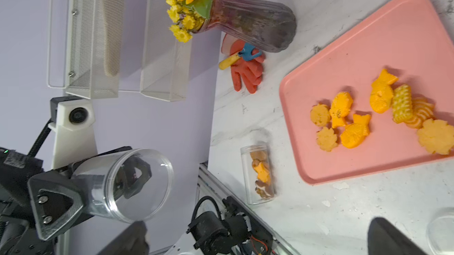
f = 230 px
Q: wrist camera vertical offset from the tool axis to the vase
I need it in inches.
A: 0.5 up
Q: how should u move the fingers to reach the pink tray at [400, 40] (side, height, depth)
I need it in inches.
A: 8.4 to the right / 0.4 up / 11.2 forward
Q: How far away along the pointing direction is the vase from the gripper fingertips (inches)? Digits only.
A: 16.6
